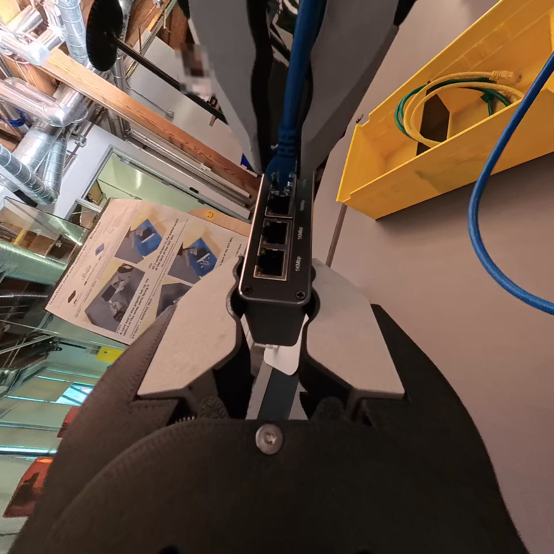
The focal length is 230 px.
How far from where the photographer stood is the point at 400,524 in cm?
3.9

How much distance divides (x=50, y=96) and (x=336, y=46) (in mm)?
3898

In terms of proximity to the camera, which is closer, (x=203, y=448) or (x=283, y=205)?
(x=203, y=448)

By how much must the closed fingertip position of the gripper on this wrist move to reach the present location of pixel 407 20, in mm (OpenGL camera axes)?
(453, 881, -664)

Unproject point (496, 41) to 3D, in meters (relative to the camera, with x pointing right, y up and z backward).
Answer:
(0.322, 0.346, -0.341)

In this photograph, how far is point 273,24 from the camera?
2540mm

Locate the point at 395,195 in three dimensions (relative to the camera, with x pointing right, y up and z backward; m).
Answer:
(0.208, 0.144, -0.410)

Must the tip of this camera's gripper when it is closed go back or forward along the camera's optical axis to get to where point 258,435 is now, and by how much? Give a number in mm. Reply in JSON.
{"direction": "back", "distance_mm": 93}

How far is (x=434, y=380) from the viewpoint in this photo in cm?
6.5

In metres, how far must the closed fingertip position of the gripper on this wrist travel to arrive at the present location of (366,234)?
0.420

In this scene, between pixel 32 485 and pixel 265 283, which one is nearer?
pixel 265 283

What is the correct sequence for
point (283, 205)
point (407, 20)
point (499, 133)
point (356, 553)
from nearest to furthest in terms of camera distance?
point (356, 553), point (283, 205), point (499, 133), point (407, 20)

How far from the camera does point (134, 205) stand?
0.511 meters

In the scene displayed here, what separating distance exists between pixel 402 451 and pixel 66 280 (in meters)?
0.657

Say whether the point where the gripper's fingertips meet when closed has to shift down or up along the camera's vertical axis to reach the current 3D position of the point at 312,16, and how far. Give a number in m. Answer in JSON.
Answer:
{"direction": "up", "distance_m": 0.070}

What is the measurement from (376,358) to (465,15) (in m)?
0.913

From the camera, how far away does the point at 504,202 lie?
12.08 inches

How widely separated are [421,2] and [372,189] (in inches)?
35.67

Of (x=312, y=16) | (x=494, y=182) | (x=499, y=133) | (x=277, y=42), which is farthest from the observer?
(x=277, y=42)

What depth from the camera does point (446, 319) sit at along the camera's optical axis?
12.13 inches

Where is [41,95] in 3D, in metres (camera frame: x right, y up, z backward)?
(-2.445, 1.884, -2.418)

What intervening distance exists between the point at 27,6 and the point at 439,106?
3.567 meters

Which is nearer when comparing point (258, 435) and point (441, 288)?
point (258, 435)

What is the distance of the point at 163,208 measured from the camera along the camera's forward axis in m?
0.498

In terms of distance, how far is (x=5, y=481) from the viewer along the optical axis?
3.149m

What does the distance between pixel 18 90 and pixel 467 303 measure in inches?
150.25

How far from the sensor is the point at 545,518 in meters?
0.189
